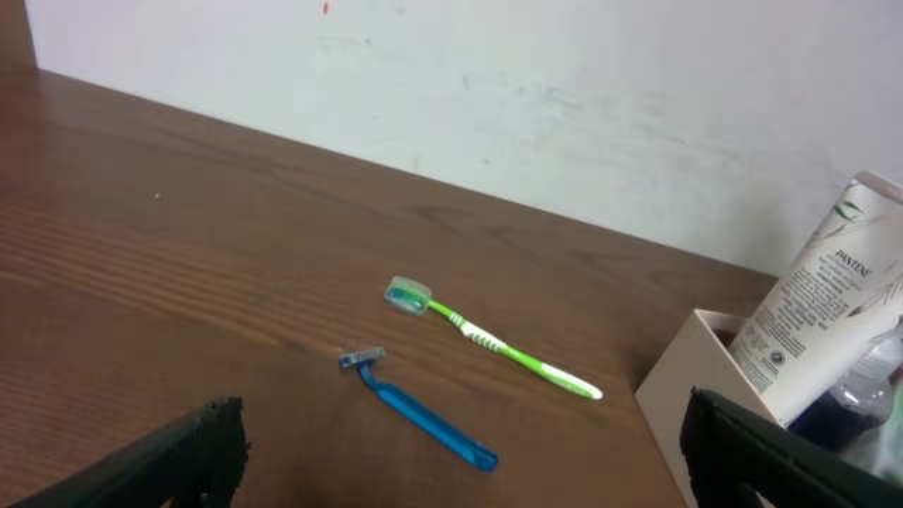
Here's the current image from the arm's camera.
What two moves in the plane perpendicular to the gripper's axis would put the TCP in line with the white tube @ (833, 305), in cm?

right by 19.8 centimetres, down by 5.5 centimetres

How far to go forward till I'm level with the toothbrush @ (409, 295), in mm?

249 millimetres

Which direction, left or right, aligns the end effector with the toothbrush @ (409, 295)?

left

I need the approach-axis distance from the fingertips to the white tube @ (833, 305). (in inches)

5.1 inches

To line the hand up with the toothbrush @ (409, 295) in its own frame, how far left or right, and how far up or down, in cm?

left by 3.6 centimetres, down by 12.1 centimetres

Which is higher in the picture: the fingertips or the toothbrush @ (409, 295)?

the toothbrush @ (409, 295)

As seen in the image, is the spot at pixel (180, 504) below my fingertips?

yes

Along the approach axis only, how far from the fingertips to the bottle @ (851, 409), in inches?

4.8 inches

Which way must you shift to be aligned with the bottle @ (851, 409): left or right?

right

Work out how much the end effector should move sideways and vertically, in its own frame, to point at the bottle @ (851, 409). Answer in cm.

right by 22.7 centimetres, down by 12.1 centimetres

